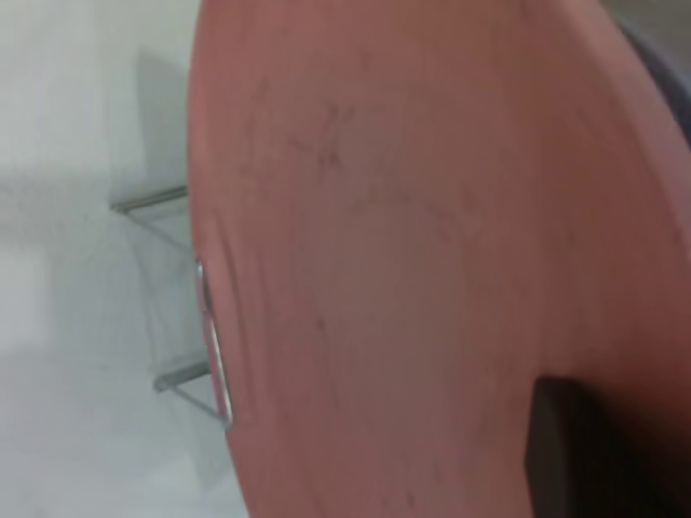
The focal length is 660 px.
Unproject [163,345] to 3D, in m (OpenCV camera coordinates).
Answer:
(-0.085, 0.039, 0.317)

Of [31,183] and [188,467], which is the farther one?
[188,467]

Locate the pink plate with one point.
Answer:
[409, 236]

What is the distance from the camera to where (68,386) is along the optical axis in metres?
0.298

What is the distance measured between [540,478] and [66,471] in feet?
0.827

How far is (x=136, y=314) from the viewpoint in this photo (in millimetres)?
309

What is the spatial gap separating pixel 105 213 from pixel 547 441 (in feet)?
0.797

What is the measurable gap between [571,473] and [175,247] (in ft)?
0.828

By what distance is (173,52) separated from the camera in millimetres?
309

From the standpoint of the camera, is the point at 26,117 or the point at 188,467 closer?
the point at 26,117

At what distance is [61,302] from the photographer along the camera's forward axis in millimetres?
293

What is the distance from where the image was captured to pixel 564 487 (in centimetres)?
9.0

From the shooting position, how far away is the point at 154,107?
1.005 ft

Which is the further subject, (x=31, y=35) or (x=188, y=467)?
(x=188, y=467)

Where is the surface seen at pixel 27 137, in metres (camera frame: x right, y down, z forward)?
(-0.133, -0.054, 0.282)

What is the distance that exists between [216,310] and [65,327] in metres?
0.071

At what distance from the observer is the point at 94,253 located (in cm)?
29.9

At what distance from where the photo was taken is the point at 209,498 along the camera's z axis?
334 millimetres
